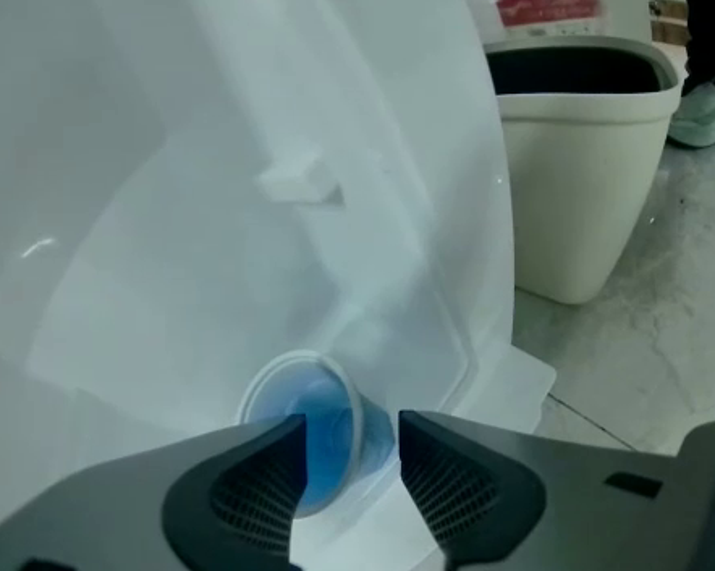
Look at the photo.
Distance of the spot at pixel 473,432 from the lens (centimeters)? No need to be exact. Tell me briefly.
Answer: About 6 cm from the camera.
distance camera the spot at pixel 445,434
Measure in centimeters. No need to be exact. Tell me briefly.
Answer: About 6 cm.
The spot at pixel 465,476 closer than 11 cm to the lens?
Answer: Yes
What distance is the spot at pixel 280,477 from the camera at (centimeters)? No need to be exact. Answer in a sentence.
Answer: The camera is 7 cm from the spot at pixel 280,477.
